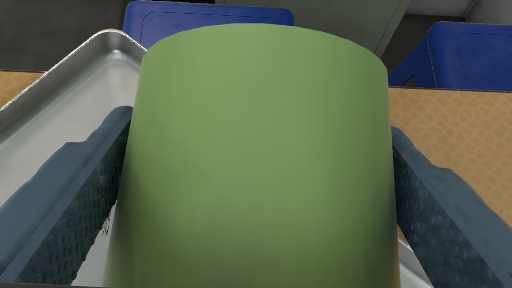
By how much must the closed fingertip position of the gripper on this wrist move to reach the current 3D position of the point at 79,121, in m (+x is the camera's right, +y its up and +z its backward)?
(-0.116, 0.013, -0.092)

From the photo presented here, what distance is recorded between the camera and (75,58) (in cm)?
30.0

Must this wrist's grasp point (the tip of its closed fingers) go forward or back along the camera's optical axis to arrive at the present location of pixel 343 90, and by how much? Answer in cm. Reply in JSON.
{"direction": "back", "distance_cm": 6.4}

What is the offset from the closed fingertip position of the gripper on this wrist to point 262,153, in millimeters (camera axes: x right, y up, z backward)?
(1, -4, 77)

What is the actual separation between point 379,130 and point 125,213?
0.288 ft

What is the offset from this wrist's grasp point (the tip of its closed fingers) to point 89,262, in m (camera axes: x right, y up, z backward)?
(-0.096, -0.069, -0.054)

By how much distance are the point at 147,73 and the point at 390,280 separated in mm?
106

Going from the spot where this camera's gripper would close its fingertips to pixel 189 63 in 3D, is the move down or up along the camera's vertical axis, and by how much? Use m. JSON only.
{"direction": "up", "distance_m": 0.024}

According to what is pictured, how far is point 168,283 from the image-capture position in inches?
4.98

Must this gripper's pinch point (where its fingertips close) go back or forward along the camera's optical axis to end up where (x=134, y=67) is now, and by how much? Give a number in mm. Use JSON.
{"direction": "forward", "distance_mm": 112}

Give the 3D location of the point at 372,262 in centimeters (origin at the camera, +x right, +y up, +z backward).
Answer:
(3.5, -3.5, -13.7)

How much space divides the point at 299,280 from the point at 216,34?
0.078m

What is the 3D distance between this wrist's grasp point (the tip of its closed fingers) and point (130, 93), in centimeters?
13.9

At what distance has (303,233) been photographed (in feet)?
0.418

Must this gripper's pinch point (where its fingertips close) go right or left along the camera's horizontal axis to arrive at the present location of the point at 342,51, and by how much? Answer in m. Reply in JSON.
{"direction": "right", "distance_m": 0.027}

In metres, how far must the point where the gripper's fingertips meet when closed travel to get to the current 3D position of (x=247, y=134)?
0.075

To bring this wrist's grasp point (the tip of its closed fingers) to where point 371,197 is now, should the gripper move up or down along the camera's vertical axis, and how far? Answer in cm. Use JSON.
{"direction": "down", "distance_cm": 1.8}

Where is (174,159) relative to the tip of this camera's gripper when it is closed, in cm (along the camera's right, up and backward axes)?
(-2.5, -0.6, 7.0)

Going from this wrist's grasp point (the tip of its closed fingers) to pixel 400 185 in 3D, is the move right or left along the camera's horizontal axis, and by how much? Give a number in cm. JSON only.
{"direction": "right", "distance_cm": 5.3}

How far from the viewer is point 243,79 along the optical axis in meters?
0.138
